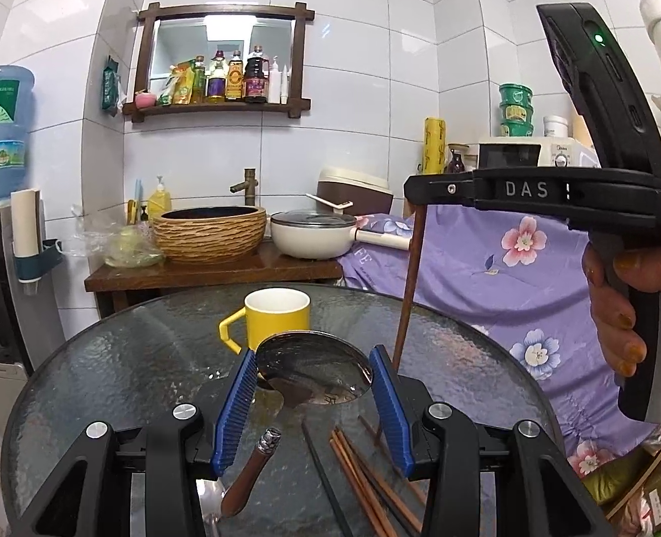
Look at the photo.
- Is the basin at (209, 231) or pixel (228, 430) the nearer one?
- Pixel (228, 430) is the nearer one.
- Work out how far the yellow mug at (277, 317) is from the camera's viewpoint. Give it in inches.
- Depth: 14.4 inches.
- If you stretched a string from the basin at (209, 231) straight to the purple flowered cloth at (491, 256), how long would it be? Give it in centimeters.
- Estimated: 86.9 centimeters.
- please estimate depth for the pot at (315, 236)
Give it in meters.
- Somewhere near 0.912 meters.
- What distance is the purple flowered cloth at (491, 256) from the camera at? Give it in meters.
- Approximately 0.904 meters.
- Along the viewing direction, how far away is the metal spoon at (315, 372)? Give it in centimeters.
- Somewhere near 14.5 centimeters.
